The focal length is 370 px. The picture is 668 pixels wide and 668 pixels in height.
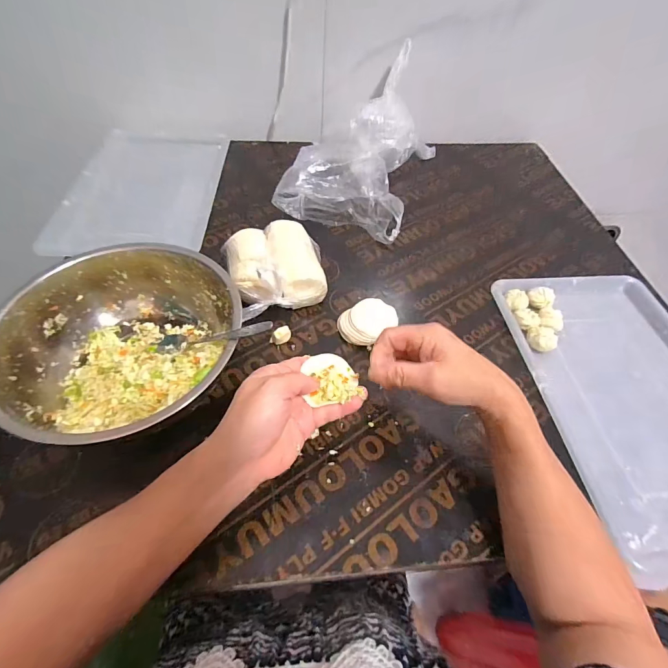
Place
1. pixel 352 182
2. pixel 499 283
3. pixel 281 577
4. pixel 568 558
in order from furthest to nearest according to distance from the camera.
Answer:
pixel 352 182 > pixel 499 283 > pixel 281 577 > pixel 568 558

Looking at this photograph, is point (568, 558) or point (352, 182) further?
point (352, 182)

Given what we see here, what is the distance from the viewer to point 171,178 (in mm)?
707

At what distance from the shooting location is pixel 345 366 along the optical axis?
1.247 ft

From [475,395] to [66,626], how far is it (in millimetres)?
326

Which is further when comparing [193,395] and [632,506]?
[632,506]

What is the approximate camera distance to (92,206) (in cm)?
61.4

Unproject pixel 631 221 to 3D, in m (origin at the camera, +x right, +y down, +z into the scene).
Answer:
(1.386, -0.526, 1.724)

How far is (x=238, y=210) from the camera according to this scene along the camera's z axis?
24.97 inches

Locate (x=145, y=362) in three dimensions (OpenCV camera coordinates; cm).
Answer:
(-20.7, 3.0, 40.2)

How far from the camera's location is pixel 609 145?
170.5 centimetres

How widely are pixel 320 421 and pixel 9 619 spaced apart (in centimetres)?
24.1

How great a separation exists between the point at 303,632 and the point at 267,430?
0.165 m

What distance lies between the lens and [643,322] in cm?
53.2

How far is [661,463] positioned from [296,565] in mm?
412

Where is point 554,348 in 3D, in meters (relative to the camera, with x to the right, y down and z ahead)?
(0.287, 0.018, 0.481)

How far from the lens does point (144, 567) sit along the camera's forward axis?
0.251m

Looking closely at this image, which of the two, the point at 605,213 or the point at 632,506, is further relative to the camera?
the point at 605,213

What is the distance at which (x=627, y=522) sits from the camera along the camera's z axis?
0.369 meters

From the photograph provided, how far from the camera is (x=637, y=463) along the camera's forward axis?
0.409 metres

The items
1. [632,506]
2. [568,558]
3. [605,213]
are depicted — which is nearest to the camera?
[568,558]

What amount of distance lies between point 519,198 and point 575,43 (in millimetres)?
1494

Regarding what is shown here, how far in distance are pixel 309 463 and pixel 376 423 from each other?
0.089 m
